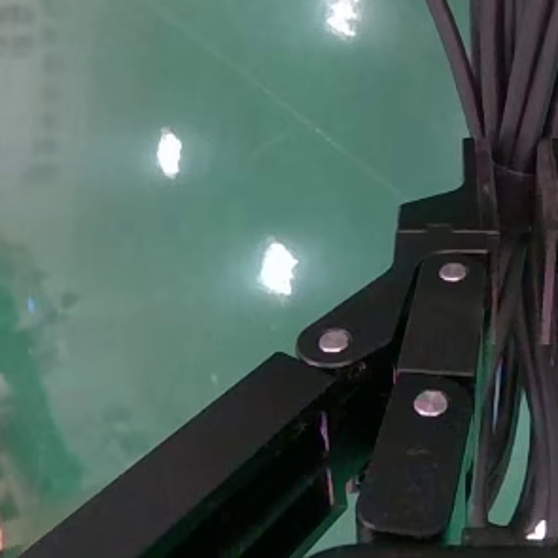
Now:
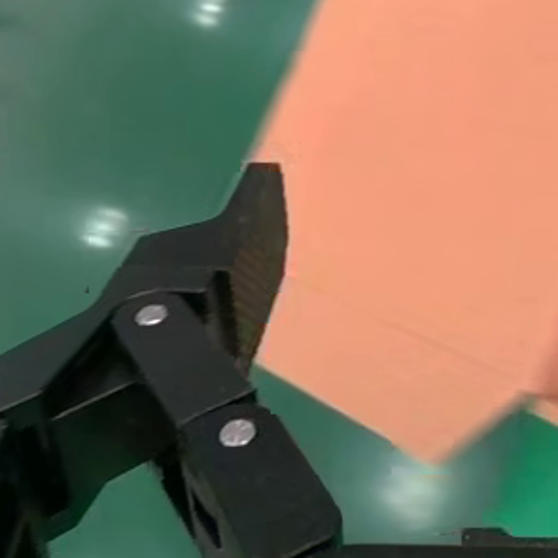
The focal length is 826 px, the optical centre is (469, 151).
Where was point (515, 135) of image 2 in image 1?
out of view
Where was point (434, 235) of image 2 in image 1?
out of view
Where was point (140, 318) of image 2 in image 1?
on the gripper
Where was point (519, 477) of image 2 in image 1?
out of view
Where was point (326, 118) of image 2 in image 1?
out of view
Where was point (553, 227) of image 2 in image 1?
out of view
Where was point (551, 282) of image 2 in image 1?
out of view
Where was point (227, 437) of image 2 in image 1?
on the gripper
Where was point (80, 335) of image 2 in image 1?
on the gripper
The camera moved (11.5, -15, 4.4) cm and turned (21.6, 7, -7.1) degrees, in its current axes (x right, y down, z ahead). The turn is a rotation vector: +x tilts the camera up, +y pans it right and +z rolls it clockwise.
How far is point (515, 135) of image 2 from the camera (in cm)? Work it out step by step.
In image 1: out of view, so can't triangulate
Depth by eye ≈ 39.0 cm
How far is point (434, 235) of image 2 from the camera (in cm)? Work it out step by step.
In image 1: out of view, so can't triangulate
Depth by eye ≈ 39.7 cm
